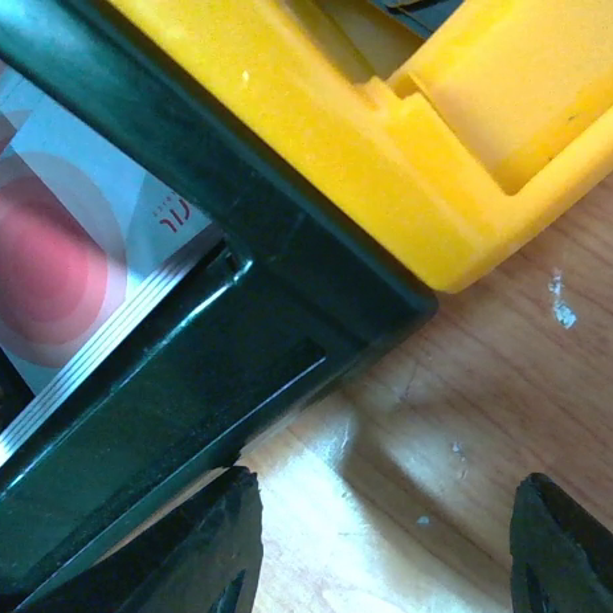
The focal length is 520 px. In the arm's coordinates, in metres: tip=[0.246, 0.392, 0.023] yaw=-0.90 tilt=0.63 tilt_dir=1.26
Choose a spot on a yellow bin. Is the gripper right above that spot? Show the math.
Yellow bin: at (551, 65)
Spot straight below the gripper: (413, 476)
Offset right in the image ~ 0.031 m
Offset up in the image ~ 0.063 m
Image right, in the arm's axes = (cos(yaw), sin(yaw)) = (cos(-0.90), sin(-0.90)) = (0.622, -0.783)
Image up, in the arm's axes = (-sin(yaw), cos(yaw)) = (0.783, 0.622)
Move = offset right * image right + offset up * image up = 0.031 * (0.622, -0.783) + 0.063 * (0.783, 0.622) = (0.069, 0.015) m
Goal = tip + move = (0.246, 0.392) + (0.069, 0.015) = (0.315, 0.407) m
Length of the move = sqrt(0.069**2 + 0.015**2) = 0.071 m
Lined up (within 0.02 m)? 0.071 >= 0.02, so no
